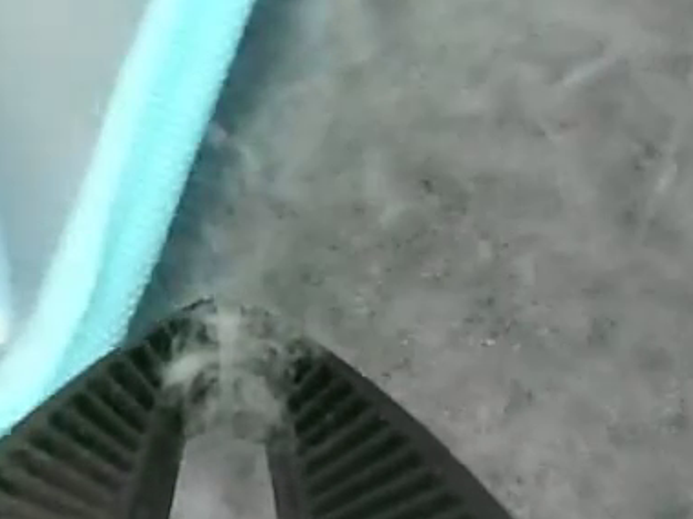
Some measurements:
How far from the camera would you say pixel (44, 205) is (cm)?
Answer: 13.9 centimeters
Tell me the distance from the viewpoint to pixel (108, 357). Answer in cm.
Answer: 11.4 centimeters
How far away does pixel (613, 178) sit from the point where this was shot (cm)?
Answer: 15.0 centimeters
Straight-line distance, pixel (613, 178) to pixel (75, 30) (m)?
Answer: 0.097 meters
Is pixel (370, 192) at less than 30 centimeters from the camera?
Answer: Yes
